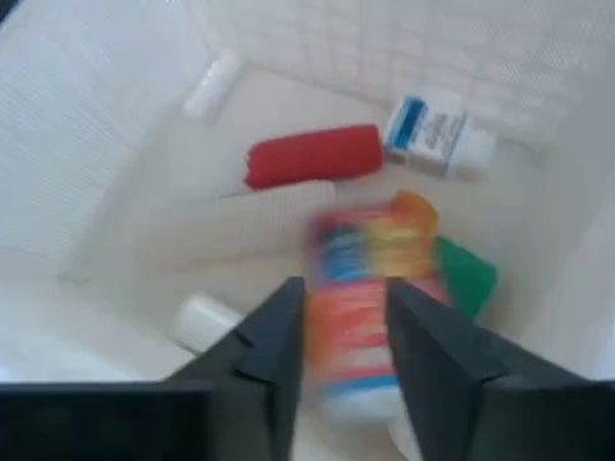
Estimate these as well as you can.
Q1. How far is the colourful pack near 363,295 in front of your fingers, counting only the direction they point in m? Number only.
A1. 0.121

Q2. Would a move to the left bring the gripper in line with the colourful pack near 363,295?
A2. no

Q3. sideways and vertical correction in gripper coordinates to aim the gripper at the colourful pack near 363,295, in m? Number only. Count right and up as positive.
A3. 0.018, -0.065

